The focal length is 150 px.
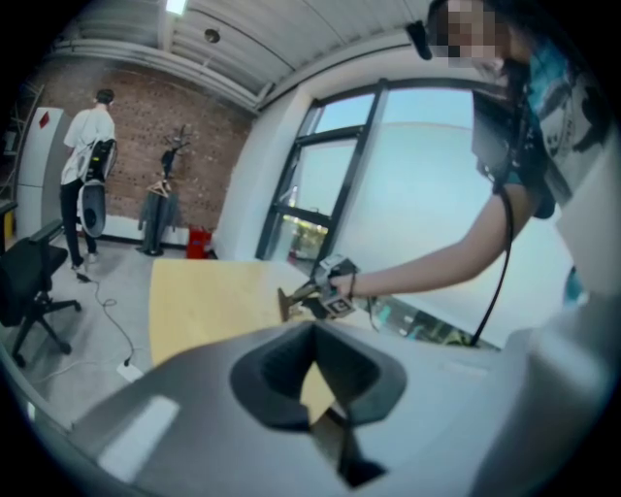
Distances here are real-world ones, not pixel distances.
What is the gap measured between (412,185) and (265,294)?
3.614 feet

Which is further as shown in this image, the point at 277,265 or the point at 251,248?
the point at 251,248

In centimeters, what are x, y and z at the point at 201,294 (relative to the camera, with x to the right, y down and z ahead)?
(-31.5, 13.3, 34.8)

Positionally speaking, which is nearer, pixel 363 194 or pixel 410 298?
pixel 410 298

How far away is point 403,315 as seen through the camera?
0.85m

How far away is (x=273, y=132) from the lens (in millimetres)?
1473

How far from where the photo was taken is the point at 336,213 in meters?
1.09

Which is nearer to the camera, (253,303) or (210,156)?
(253,303)

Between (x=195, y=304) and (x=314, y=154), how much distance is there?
69.81 inches

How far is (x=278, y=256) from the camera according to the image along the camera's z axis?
191.9 cm

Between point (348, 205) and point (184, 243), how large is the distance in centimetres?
250.0

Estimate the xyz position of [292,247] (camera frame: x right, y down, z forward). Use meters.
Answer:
(-0.236, -0.010, 1.759)

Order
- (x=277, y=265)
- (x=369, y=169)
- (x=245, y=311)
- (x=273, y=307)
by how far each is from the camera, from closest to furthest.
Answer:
(x=245, y=311), (x=273, y=307), (x=277, y=265), (x=369, y=169)

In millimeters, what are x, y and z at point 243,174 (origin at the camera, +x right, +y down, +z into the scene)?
(-1000, -1071, 1877)

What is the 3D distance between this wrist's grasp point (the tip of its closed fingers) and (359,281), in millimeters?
230

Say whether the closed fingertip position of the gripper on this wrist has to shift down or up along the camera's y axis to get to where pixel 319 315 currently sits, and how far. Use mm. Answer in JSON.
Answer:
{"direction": "down", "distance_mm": 132}

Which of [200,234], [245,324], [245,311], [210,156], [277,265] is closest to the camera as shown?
[245,324]

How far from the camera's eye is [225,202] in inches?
88.77

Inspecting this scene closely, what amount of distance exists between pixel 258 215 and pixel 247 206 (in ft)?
0.56

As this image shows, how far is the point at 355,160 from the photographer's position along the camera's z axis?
3.373ft

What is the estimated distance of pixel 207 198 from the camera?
6.876 feet

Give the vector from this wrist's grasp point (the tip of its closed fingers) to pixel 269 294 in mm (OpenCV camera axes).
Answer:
(-158, 110, 378)

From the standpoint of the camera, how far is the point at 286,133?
149.9 cm

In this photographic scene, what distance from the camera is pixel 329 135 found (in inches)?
49.09

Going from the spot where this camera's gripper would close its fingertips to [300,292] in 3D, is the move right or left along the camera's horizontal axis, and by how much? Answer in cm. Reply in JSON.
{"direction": "left", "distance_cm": 4.2}

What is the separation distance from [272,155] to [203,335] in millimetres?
1797

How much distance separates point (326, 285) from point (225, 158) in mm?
2796
